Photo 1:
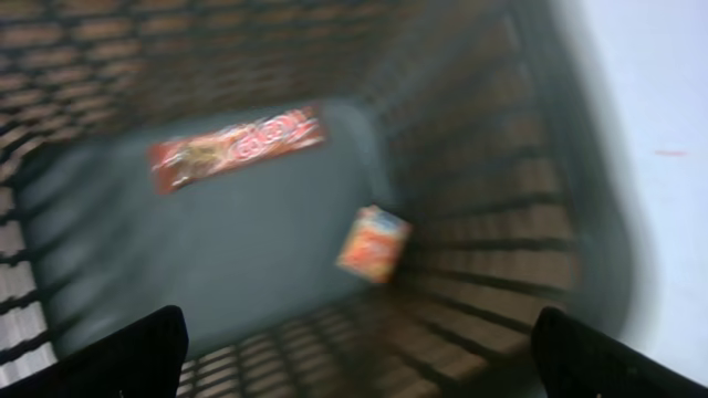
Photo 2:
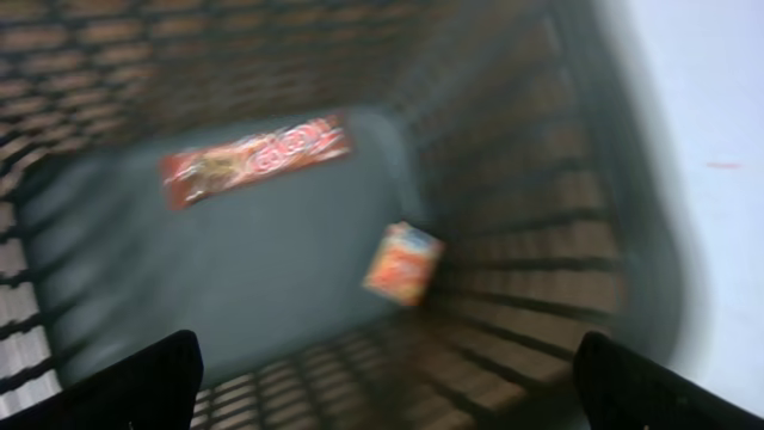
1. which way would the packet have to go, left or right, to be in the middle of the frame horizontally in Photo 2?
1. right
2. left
1
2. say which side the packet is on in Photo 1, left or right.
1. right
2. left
2
